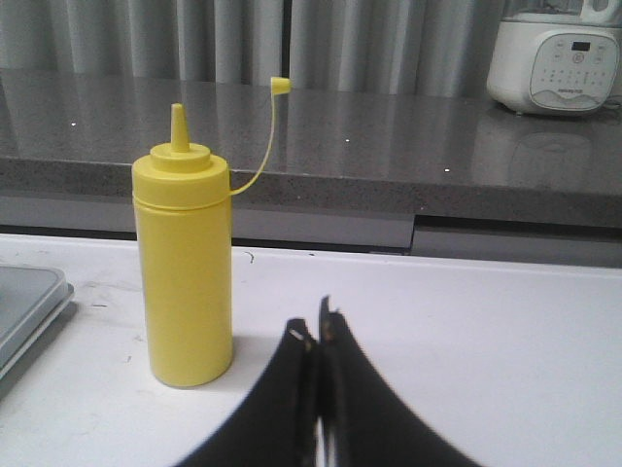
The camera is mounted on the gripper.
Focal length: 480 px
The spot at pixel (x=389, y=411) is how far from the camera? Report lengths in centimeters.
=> 7.4 cm.
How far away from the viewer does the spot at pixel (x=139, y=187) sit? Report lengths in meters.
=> 0.299 m.
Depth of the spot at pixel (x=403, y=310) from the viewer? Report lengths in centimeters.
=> 46.2 cm.
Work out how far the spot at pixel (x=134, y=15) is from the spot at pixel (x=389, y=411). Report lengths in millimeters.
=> 1143 mm.
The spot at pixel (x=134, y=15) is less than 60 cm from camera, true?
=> Nope.
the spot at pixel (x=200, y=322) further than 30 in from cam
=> Nope.
